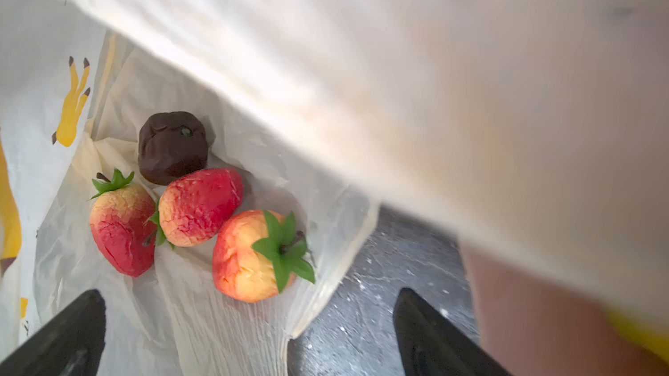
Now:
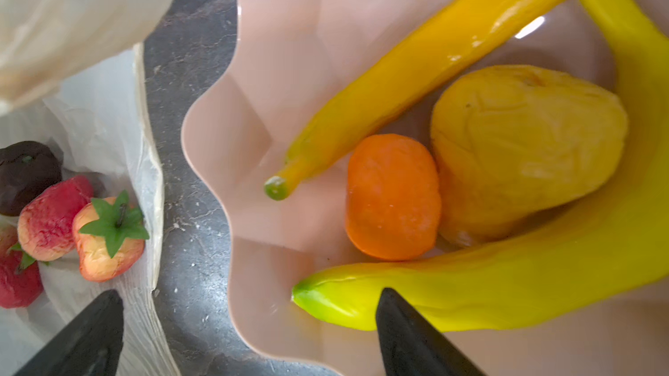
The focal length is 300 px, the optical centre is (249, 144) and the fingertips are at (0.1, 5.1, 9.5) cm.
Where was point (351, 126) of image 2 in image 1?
out of view
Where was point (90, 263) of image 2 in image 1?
[245, 282]
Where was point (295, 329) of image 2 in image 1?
out of view
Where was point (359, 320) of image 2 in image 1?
out of view
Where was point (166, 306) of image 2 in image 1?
[293, 359]
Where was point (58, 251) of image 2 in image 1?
[192, 242]
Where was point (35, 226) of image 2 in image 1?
[182, 208]
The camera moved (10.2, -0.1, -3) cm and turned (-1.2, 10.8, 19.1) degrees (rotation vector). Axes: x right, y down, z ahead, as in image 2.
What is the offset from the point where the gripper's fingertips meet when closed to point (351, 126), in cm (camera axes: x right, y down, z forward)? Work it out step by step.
Same point in image 1: out of view, so can't triangulate
Depth ≈ 16.2 cm
Right of the camera = (x - centre x) · depth / focal length = (351 - 249) · 16.2 / 300 = 5.5 cm
Down from the camera = (y - centre y) · depth / focal length = (126 - 144) · 16.2 / 300 = -1.0 cm
Offset = (right, down, depth) - fingertips = (5.5, -1.0, 16.2) - (0.1, 5.1, 9.5) = (5.4, -6.1, 6.7) cm
Between the fingers? no
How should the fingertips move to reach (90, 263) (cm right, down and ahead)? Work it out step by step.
Same point in image 1: (245, 282)
Lens distortion: small
Corrected for the turn = (245, 282) rotated by (1.2, -10.8, -19.1) degrees = (234, 278)
Parallax in x = 234 - 90 = 144 px
Pixels from centre = 234 - 249 = -15 px
Depth = (focal length · move right - pixels from centre · move ahead) / parallax = (300 · 10.2 - (-15) · (-3)) / 144 = (3060 - 45) / 144 = 3015 / 144 = 20.9 cm
Right of the camera ≈ -11.0 cm
Down from the camera ≈ 7.8 cm
Offset = (right, down, depth) - fingertips = (-11.0, 7.8, 20.9) - (0.1, 5.1, 9.5) = (-11.1, 2.7, 11.4) cm
Between the fingers? no
